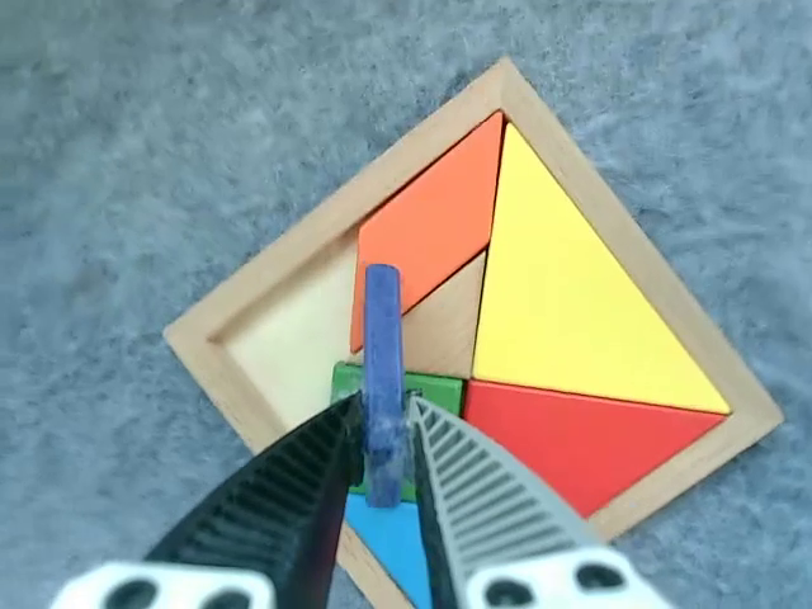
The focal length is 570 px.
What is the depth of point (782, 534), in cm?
16.1
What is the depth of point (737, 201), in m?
0.156
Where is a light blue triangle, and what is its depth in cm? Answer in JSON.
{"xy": [387, 534], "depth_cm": 16.2}
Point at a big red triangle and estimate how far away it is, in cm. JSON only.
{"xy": [584, 433], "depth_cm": 15.5}
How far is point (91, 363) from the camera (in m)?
0.174
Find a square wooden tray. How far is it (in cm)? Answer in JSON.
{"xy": [260, 286], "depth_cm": 16.0}
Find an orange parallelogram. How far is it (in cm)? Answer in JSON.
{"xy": [432, 216], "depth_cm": 15.4}
